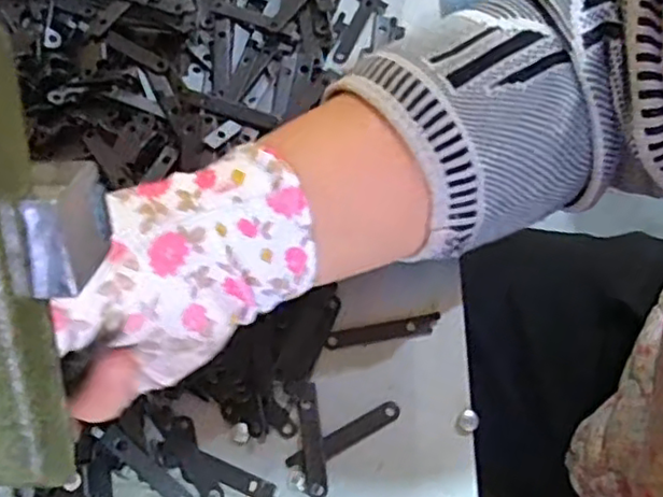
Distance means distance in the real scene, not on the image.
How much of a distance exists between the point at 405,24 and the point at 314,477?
0.793ft

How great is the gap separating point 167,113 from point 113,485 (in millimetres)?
182

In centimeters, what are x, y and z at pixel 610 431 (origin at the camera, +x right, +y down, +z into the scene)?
(16.2, 10.7, 41.3)

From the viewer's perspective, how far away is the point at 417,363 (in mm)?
320

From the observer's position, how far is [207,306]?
24.7 cm

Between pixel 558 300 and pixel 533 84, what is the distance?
0.217 m

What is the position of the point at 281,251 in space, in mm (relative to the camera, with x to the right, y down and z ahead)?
(-18, 1, 257)

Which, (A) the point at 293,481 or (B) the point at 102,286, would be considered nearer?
(B) the point at 102,286

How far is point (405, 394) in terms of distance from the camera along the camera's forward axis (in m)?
0.315

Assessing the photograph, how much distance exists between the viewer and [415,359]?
0.321m

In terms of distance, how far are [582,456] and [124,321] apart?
315 millimetres

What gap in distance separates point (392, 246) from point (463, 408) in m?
0.080

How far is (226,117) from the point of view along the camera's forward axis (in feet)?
1.177

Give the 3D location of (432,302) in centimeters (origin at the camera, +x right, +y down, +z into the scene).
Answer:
(4.7, 2.5, 32.8)

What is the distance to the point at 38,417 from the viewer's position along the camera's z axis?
138 millimetres

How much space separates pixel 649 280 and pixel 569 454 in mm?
124

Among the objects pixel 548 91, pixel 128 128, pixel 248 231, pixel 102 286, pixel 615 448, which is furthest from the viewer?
pixel 615 448

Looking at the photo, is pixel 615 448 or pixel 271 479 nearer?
pixel 271 479

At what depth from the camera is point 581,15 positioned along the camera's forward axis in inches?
11.68

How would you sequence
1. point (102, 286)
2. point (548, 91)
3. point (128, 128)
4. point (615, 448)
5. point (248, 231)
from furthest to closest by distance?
point (615, 448) → point (128, 128) → point (548, 91) → point (248, 231) → point (102, 286)

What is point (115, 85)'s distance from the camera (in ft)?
1.192

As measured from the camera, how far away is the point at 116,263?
22.3cm
